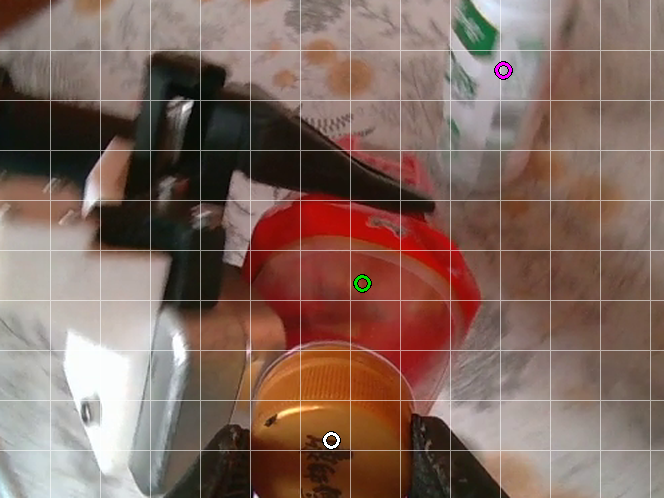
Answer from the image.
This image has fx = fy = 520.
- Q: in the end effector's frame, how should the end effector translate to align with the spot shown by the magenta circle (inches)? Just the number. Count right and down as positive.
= [4, -2]
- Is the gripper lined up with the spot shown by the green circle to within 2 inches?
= yep
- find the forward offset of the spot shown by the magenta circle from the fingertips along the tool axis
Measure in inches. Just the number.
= 9
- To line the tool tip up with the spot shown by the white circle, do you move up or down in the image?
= up
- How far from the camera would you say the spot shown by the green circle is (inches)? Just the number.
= 5
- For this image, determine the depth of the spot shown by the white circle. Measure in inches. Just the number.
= 3
